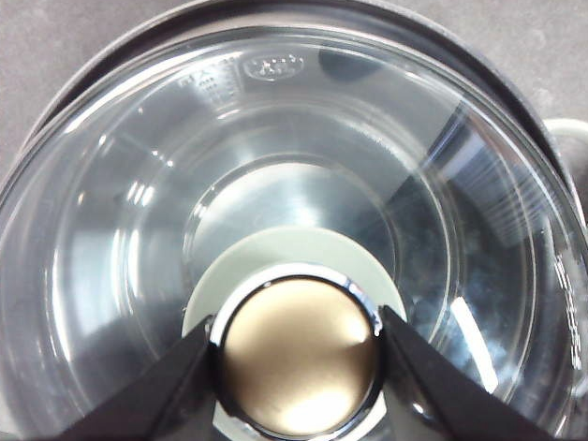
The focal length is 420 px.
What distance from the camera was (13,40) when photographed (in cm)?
30.5

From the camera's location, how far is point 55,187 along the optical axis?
166 mm

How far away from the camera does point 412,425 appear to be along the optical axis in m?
0.085

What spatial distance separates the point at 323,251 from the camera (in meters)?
0.124

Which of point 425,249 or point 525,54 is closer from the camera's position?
point 425,249

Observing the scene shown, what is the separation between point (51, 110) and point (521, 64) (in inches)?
11.92

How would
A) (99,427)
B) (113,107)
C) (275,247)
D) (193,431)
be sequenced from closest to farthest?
(99,427) → (193,431) → (275,247) → (113,107)

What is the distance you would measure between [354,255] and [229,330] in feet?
0.155

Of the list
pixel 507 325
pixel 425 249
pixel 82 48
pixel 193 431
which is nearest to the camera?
pixel 193 431

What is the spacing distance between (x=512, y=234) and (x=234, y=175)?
15.9 cm

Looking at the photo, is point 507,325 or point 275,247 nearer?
point 275,247

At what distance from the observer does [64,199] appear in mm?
173

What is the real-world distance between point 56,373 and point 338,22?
0.179 m

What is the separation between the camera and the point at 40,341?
0.576 ft

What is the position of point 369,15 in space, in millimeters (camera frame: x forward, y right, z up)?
(157, 28, 76)

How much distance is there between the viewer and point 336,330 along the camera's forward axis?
9.7 cm

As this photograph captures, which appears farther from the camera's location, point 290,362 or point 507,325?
point 507,325

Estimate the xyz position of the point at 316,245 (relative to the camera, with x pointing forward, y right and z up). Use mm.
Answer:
(125, 7, -8)

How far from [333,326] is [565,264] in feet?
0.374

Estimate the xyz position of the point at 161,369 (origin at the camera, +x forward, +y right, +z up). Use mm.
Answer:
(85, -26, -29)

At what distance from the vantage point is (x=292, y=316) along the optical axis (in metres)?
0.097

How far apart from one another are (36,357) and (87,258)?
45mm

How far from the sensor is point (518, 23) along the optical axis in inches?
11.98
